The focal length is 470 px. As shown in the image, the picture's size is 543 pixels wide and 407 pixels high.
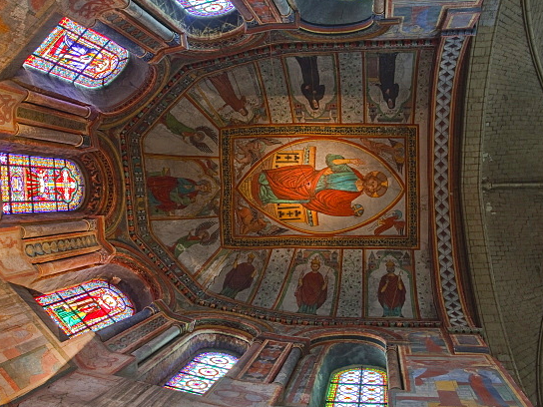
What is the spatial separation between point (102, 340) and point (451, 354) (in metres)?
6.68

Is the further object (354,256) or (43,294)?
(354,256)

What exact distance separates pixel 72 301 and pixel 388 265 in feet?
23.8

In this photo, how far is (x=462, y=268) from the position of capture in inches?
419

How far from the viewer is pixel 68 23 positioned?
8.66 metres

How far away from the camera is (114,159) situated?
11.5 metres

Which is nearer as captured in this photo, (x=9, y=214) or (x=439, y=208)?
(x=9, y=214)

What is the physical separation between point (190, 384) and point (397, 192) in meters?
6.58

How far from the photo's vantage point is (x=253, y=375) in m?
8.68

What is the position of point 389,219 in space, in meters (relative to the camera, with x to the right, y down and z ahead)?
(3.06, 0.42, 11.81)

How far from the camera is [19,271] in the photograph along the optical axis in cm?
862

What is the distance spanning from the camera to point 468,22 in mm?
8541

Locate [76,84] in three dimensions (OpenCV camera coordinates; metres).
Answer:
(-4.05, -2.51, 10.08)

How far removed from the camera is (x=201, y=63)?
10574 millimetres

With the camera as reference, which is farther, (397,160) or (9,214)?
(397,160)

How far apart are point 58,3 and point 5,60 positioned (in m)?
1.43

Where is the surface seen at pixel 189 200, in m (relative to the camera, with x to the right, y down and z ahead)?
(-2.09, -0.10, 12.32)

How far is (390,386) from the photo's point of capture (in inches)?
305

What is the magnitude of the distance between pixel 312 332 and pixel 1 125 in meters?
7.28

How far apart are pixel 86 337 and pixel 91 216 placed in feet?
9.76

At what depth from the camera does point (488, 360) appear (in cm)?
851
